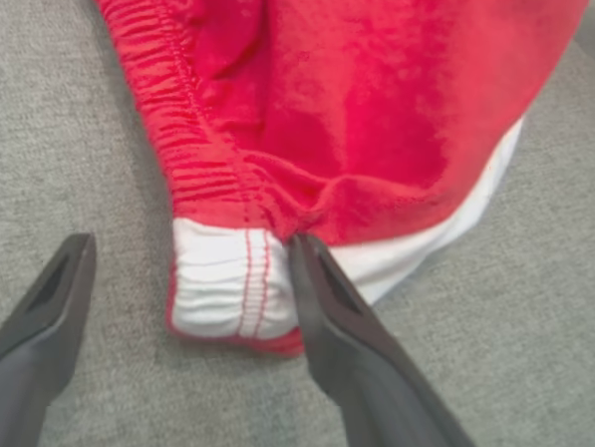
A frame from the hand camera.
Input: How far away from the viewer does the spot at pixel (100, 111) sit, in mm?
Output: Around 126 millimeters.
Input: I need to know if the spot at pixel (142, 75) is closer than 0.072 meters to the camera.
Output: No.
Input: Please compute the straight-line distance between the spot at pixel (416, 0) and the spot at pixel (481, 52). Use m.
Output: Around 0.021 meters.
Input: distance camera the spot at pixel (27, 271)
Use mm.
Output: Around 99 millimeters.
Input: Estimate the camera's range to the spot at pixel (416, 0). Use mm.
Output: Around 132 millimeters.
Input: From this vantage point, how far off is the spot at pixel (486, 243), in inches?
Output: Around 6.5 inches.
